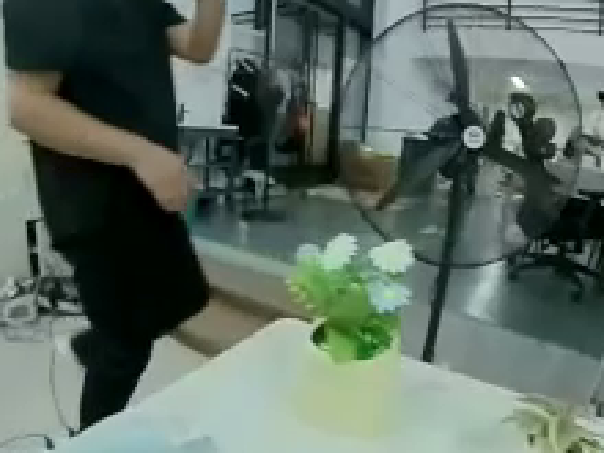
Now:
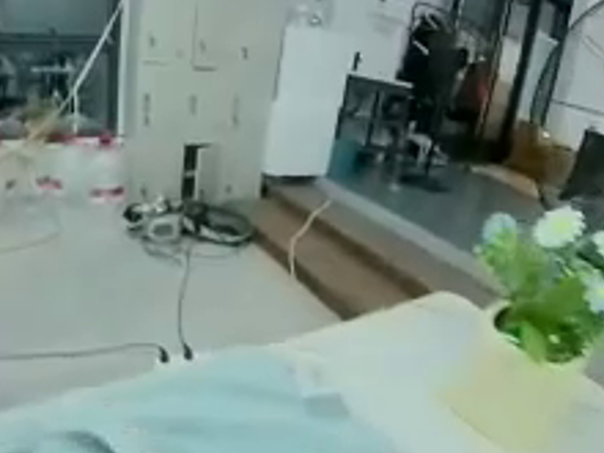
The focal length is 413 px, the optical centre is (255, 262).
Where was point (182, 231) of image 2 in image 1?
[39, 310]
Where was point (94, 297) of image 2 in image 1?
out of view
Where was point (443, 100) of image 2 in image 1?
[269, 135]
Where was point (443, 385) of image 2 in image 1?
[290, 401]
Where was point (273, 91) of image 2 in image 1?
hidden
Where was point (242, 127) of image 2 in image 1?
hidden
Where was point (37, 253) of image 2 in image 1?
out of view
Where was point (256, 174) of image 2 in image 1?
hidden
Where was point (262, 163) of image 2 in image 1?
hidden
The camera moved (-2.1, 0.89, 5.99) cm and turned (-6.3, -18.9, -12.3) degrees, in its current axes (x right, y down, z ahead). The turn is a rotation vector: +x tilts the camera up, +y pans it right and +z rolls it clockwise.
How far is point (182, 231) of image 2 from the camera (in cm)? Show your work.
In image 1: (39, 310)
Lens distortion: too large to triangulate
Estimated depth ≈ 235.6 cm
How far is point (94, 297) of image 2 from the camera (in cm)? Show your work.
In image 1: out of view, so can't triangulate
Estimated depth ≈ 172.0 cm
